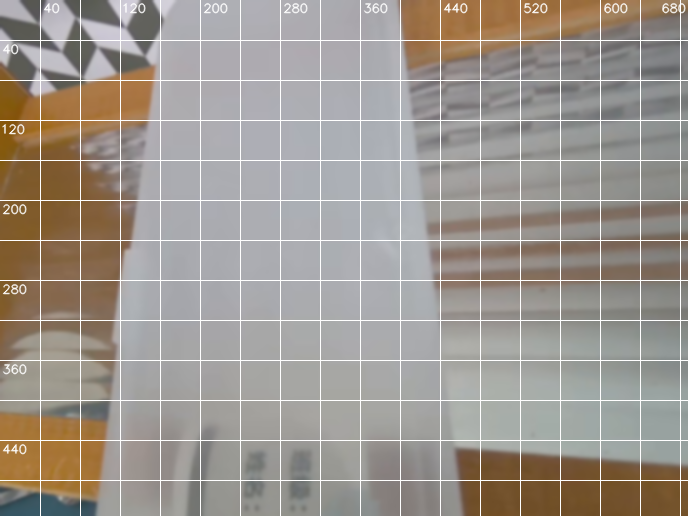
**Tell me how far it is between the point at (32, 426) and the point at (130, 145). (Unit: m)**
~0.104 m

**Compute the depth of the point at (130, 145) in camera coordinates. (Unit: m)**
~0.187 m

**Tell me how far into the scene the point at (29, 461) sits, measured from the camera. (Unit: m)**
~0.127 m

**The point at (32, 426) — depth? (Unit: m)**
~0.132 m

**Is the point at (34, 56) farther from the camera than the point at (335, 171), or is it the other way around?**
the point at (34, 56)

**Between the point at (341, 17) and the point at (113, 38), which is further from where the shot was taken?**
the point at (113, 38)

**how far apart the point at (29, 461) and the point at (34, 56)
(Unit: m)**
~0.269 m

